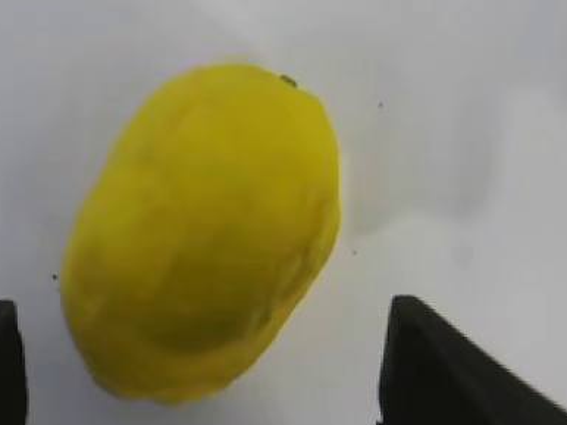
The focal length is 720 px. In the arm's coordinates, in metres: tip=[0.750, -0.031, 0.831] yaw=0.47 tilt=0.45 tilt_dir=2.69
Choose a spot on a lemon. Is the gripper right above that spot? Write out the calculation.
Lemon: at (203, 231)
Where the gripper would land: (205, 339)
Gap right in the image ≈ 0.000 m
Gap up in the image ≈ 0.019 m
Image right, in the arm's axes = (cos(yaw), sin(yaw)) = (cos(0.47), sin(0.47)) = (0.892, 0.453)
Image up, in the arm's axes = (-sin(yaw), cos(yaw)) = (-0.453, 0.892)
Move = gap right × image right + gap up × image up = 0.000 × (0.892, 0.453) + 0.019 × (-0.453, 0.892) = (-0.009, 0.017) m
New position = tip + move = (0.750, -0.031) + (-0.009, 0.017) = (0.741, -0.014) m
Distance to move = √((-0.009)² + 0.017²) = 0.019 m
Lined up (within 0.02 m)? 0.019 < 0.02, so yes
